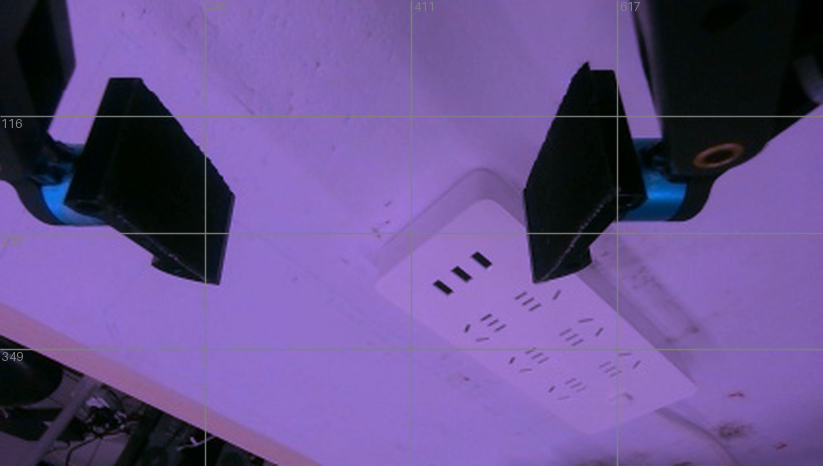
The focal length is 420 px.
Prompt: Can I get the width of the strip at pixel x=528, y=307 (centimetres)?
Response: 9.0 cm.

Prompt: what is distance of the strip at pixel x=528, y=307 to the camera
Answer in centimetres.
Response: 23.8 cm.

